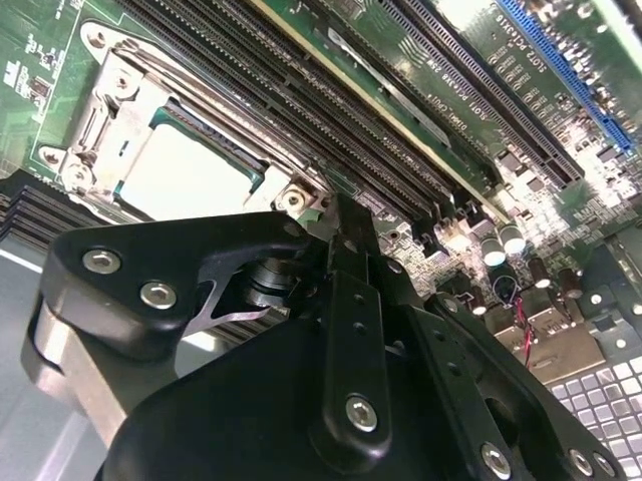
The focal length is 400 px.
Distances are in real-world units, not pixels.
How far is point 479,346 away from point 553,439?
0.027m

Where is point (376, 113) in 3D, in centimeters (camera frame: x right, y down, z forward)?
(1.9, -4.2, 13.2)

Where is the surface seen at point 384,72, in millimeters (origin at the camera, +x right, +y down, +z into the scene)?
(20, -51, 120)

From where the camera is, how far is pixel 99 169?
15.1 centimetres

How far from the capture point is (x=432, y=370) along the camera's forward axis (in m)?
0.080

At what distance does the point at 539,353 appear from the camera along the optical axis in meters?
0.180

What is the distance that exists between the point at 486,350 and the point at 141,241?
0.087m

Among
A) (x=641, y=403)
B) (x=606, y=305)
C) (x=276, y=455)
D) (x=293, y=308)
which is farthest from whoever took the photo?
(x=606, y=305)

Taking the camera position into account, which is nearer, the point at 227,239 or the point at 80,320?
the point at 80,320

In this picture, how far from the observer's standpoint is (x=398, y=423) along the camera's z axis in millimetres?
71

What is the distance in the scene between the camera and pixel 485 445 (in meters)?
0.065

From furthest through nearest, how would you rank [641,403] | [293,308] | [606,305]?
1. [606,305]
2. [641,403]
3. [293,308]

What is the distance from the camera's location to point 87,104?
0.136 meters

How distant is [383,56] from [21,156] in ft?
0.480

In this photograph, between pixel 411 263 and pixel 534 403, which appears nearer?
pixel 534 403

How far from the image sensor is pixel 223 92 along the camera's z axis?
0.431 ft

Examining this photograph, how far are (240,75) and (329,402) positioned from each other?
105 millimetres

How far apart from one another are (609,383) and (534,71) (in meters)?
0.122

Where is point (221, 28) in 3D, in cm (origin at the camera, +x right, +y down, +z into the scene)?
(-2.9, -6.3, 11.8)

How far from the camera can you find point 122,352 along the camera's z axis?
6.8 centimetres

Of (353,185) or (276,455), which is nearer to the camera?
(276,455)

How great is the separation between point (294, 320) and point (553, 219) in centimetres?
12.5

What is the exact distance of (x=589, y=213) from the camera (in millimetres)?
155
